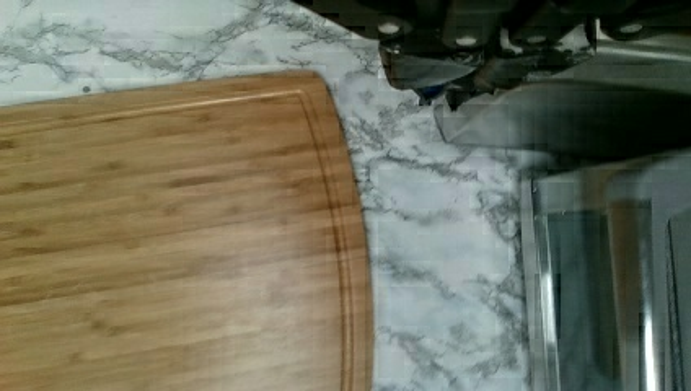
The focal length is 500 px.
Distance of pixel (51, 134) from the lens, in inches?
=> Maybe 16.2 in.
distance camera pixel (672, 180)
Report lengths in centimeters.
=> Around 23.5 cm.
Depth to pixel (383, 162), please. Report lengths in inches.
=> Looks like 17.7 in.
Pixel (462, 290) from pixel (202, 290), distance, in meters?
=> ~0.221 m
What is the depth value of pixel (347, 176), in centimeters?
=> I'd say 42.7 cm.
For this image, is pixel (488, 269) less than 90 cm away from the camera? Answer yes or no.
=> yes
